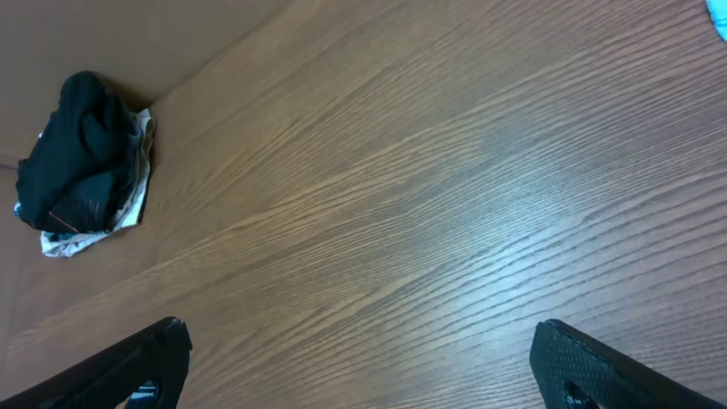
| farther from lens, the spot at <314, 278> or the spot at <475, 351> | spot at <314, 278> |
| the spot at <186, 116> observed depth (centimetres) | 71.9 |
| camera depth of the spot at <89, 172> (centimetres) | 63.0 |
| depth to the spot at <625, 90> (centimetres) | 35.5 |
